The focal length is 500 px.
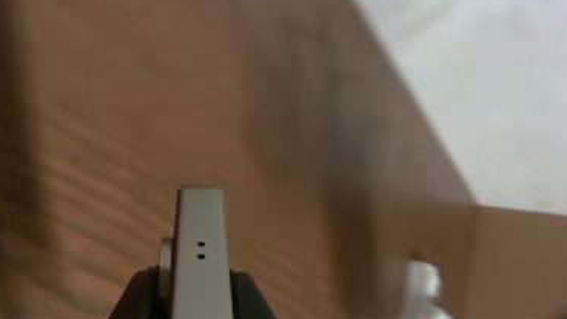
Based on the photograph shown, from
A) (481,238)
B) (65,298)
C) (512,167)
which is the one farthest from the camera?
(481,238)

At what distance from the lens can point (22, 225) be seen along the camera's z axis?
230 mm

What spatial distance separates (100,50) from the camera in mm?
259

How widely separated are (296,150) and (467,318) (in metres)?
0.83

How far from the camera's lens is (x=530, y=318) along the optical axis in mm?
1081

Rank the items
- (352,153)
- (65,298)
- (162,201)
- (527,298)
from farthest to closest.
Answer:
(527,298) → (352,153) → (162,201) → (65,298)

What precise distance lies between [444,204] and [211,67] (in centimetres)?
69.7

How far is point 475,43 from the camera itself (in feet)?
1.91

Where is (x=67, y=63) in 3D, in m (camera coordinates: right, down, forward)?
(-0.111, -0.049, 0.242)

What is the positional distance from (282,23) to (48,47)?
0.754 ft

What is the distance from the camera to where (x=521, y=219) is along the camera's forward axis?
116.0 centimetres

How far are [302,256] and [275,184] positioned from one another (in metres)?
0.09

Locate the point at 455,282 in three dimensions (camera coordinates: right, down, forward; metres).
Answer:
(0.327, 0.237, 1.049)

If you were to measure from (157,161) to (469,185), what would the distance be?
0.91 m

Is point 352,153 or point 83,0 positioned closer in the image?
point 83,0

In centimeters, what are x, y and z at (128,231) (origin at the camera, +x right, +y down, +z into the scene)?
(-9.2, 4.3, 29.2)

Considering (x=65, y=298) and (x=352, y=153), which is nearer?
(x=65, y=298)

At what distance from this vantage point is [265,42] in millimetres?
400

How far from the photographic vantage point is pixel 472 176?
1.04 meters

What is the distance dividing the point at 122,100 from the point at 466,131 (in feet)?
2.20

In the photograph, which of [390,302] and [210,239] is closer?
[210,239]

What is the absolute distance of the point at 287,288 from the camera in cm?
46.6

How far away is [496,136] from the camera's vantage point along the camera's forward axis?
0.82 m
